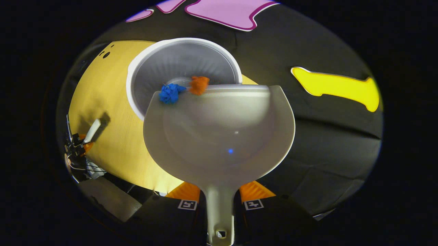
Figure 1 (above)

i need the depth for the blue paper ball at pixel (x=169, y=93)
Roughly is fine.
approximately 161 mm

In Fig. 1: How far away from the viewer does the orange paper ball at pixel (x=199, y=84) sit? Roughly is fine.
approximately 164 mm

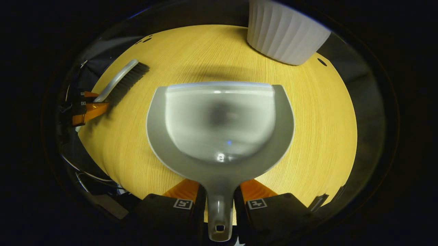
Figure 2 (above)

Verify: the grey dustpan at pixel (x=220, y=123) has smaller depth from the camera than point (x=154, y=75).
yes

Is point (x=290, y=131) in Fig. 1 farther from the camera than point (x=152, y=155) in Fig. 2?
no

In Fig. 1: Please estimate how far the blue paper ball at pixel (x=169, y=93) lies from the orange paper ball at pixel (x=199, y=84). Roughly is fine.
approximately 53 mm

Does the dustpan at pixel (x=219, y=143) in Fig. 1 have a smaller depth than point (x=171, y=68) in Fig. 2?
yes

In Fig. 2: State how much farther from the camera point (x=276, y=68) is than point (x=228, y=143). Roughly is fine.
approximately 53 mm

